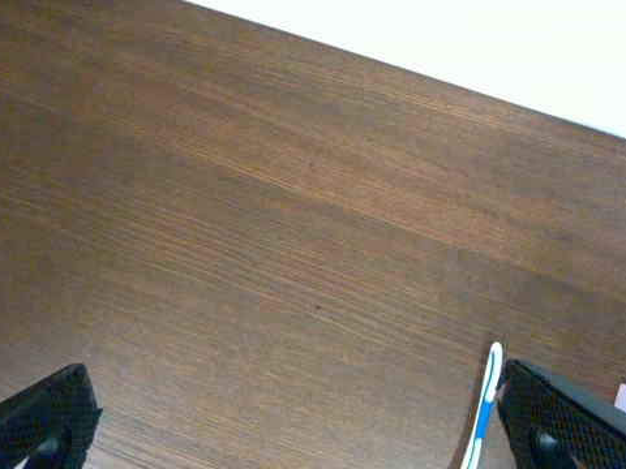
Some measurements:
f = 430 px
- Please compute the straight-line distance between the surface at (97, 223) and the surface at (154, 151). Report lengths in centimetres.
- 8.4 centimeters
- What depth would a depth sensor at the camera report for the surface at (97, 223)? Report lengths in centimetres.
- 37.9 centimeters
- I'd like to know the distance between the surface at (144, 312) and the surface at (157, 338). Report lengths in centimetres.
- 2.6 centimeters
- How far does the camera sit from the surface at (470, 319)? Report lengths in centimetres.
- 37.3 centimeters
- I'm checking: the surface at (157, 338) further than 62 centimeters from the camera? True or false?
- false
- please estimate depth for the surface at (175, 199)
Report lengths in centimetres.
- 38.4 centimeters
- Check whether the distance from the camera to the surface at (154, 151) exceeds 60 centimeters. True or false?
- false
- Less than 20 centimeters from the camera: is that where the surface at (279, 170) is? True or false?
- false
